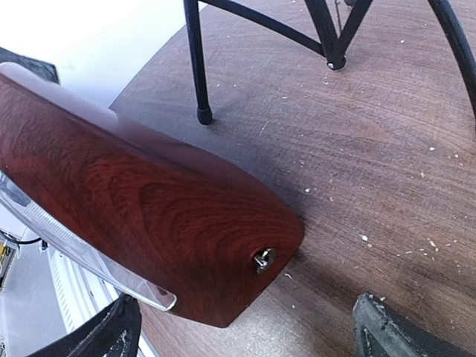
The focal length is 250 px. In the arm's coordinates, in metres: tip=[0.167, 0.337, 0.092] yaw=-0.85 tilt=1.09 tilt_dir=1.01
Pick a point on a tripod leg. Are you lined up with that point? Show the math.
Tripod leg: at (192, 16)
Spot straight below the gripper: (303, 316)
Offset right in the picture ≈ -0.022 m
Offset up in the picture ≈ 0.218 m
Picture right, in the arm's axes = (cos(yaw), sin(yaw)) = (cos(-0.85), sin(-0.85)) = (0.660, -0.751)
Picture up, in the arm's axes = (-sin(yaw), cos(yaw)) = (0.751, 0.660)
Move = offset right · picture right + offset up · picture up = -0.022 · (0.660, -0.751) + 0.218 · (0.751, 0.660) = (0.149, 0.160) m
Goal = tip + move = (0.167, 0.337) + (0.149, 0.160) = (0.316, 0.497) m
Length of the move = √(0.149² + 0.160²) = 0.219 m
Lined up (within 0.02 m)? 0.219 ≥ 0.02, so no
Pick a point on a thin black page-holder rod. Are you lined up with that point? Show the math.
Thin black page-holder rod: at (332, 46)
Spot straight below the gripper: (303, 316)
Offset right in the picture ≈ 0.079 m
Offset up in the picture ≈ 0.218 m
Picture right, in the arm's axes = (cos(yaw), sin(yaw)) = (cos(-0.85), sin(-0.85)) = (0.660, -0.751)
Picture up, in the arm's axes = (-sin(yaw), cos(yaw)) = (0.751, 0.660)
Move = offset right · picture right + offset up · picture up = 0.079 · (0.660, -0.751) + 0.218 · (0.751, 0.660) = (0.216, 0.085) m
Goal = tip + move = (0.167, 0.337) + (0.216, 0.085) = (0.383, 0.422) m
Length of the move = √(0.216² + 0.085²) = 0.232 m
Lined up (within 0.02 m)? 0.232 ≥ 0.02, so no
